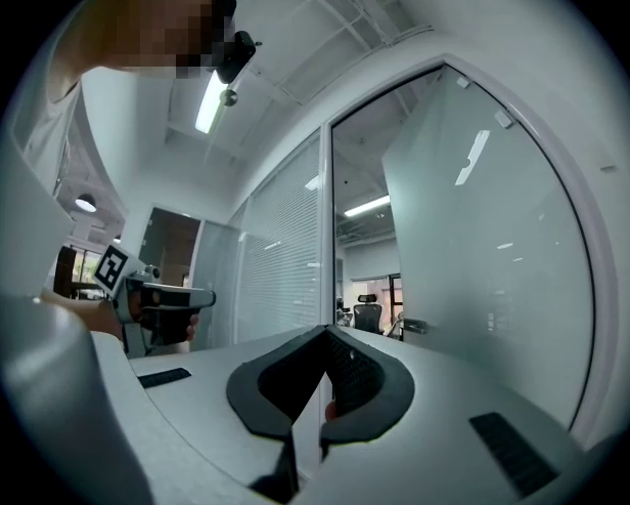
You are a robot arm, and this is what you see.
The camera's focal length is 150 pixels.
I need the actual distance from the spot at pixel 248,220 to the spot at pixel 289,179, not the on-screen one. Roughly is fine. Reply in plain English. -> The straight-line distance between the spot at pixel 248,220 and the spot at pixel 289,179 is 724 mm.
Is the spot at pixel 330,194 farther from the camera than the spot at pixel 248,220? -> Nope
How far would I have to move to get from the spot at pixel 227,271 to the spot at pixel 330,194 in a straight line? Roughly is fine. Reply in plain English. -> The real-world distance between the spot at pixel 227,271 and the spot at pixel 330,194 is approximately 1611 mm.
What's the camera depth reading for the spot at pixel 296,148? Roughly is fine. Reply in plain English. -> The depth of the spot at pixel 296,148 is 1077 mm.
Judge whether the spot at pixel 289,179 lies more than 620 mm away from the camera. -> Yep
Is the spot at pixel 221,257 more in the foreground than the spot at pixel 227,271? -> Nope
